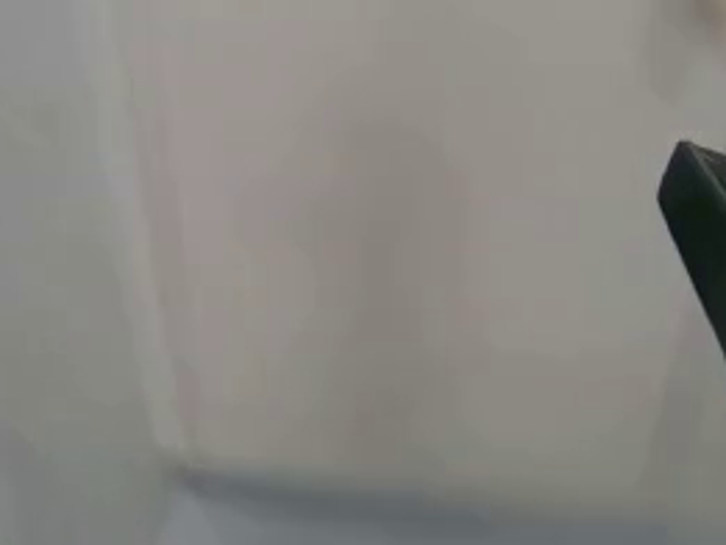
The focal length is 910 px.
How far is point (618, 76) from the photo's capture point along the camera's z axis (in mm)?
560

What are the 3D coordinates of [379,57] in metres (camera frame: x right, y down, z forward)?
(0.009, -0.137, 0.569)

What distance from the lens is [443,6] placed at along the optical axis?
1.789ft

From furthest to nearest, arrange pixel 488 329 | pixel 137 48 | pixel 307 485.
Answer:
pixel 307 485 > pixel 488 329 > pixel 137 48

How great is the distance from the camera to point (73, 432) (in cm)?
64.2

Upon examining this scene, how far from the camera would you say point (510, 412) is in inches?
28.79

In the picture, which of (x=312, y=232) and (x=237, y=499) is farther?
(x=237, y=499)

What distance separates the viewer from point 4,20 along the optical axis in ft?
1.585

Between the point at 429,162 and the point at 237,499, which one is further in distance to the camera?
the point at 237,499

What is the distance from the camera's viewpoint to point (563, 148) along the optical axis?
23.32 inches

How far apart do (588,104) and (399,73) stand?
0.118 metres

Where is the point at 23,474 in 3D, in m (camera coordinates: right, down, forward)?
(-0.221, 0.131, 0.578)

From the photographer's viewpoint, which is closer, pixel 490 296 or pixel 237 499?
pixel 490 296

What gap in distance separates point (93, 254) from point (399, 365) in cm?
24.9

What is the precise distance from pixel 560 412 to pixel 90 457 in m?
0.360

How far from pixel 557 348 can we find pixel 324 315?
0.173 m

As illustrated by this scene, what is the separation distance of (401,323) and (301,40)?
9.16 inches

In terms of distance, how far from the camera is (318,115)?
598 mm

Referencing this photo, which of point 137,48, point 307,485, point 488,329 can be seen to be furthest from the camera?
point 307,485

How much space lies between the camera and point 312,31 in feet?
1.850

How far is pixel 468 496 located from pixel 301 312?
22.8cm

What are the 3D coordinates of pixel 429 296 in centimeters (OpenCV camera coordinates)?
(4.7, 1.6, 67.3)

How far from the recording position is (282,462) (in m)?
0.798
